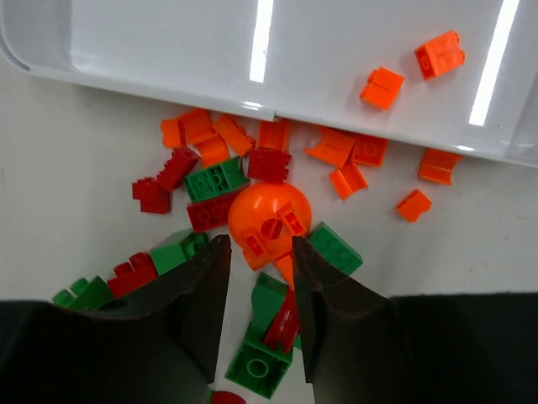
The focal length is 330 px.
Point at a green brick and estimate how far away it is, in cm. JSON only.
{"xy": [206, 184], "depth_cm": 17.8}
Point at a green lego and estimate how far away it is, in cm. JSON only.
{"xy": [333, 248], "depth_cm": 18.3}
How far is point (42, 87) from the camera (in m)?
0.20
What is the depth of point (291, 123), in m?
0.18
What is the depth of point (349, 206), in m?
0.19
